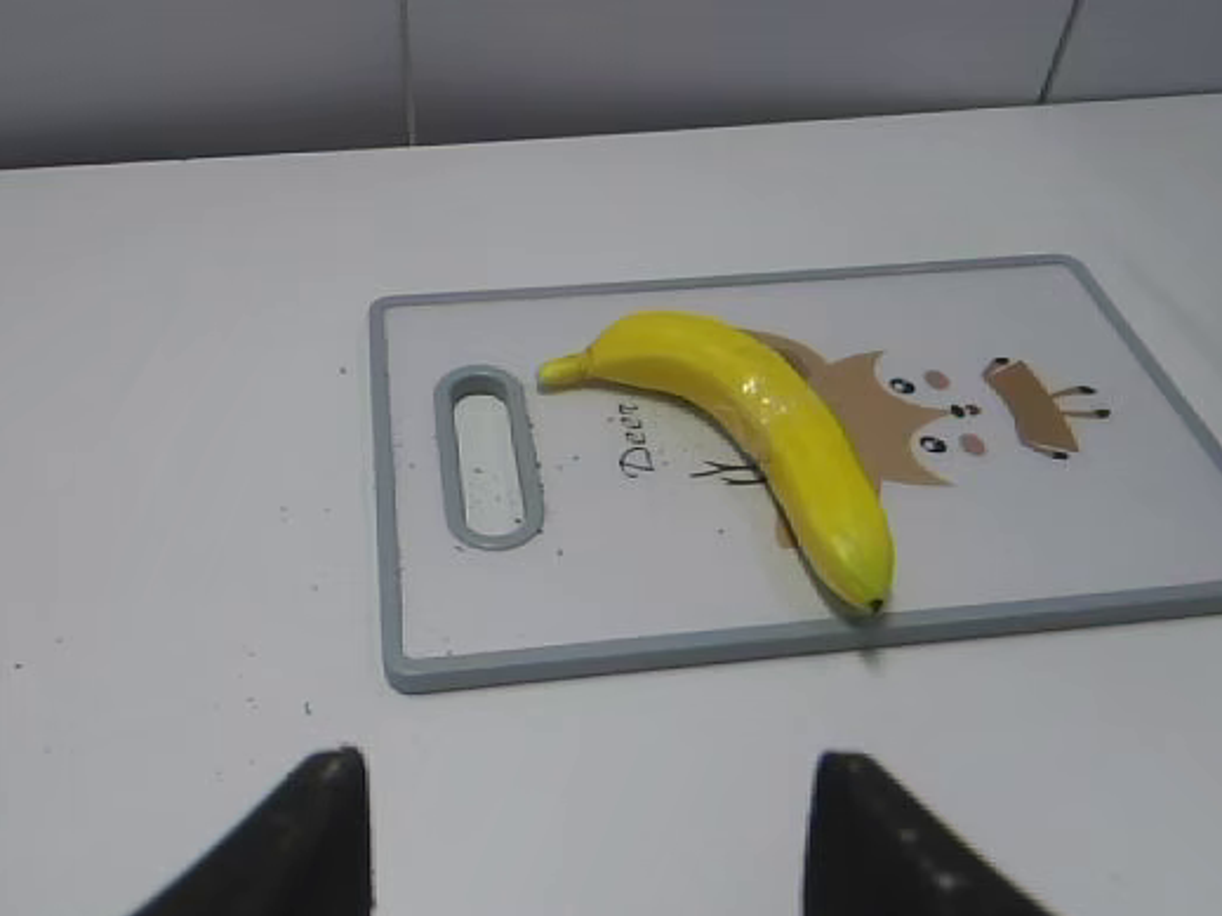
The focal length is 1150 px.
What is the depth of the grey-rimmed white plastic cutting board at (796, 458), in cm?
50.5
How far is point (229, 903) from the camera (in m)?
0.087
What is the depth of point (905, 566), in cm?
45.7
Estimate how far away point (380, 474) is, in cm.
48.6
